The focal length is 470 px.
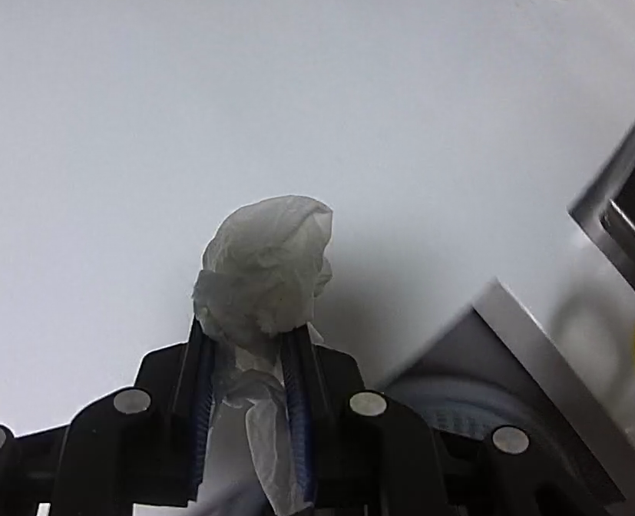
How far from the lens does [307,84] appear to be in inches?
12.63

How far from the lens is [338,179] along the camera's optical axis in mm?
282

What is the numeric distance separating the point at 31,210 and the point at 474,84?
0.348 m

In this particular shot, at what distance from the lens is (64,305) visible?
0.209 meters

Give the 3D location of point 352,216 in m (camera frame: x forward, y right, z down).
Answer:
(0.270, 0.020, -0.023)

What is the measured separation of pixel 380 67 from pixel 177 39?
161 millimetres

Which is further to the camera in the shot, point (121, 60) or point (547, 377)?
point (121, 60)

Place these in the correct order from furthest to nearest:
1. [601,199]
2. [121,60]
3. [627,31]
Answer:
[627,31] > [601,199] > [121,60]

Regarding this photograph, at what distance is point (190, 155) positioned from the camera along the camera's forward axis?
0.882 feet

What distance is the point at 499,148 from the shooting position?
1.077 feet

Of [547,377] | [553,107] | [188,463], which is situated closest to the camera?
[188,463]

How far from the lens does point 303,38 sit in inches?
13.76

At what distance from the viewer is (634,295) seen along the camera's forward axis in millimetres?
288

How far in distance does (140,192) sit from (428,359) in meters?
0.181

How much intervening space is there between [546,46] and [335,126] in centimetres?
30.9

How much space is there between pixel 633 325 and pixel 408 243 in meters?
0.182

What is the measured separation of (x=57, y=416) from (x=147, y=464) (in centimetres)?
14.9

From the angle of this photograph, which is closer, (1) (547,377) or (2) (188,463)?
(2) (188,463)

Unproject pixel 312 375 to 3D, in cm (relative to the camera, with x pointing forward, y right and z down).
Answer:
(8.9, 0.0, 2.3)

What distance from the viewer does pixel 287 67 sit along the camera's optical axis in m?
0.327

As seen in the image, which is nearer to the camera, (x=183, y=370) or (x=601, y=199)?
(x=183, y=370)

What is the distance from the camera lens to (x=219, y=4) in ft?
1.165

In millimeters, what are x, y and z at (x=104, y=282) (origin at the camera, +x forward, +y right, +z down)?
(220, -106, 14)
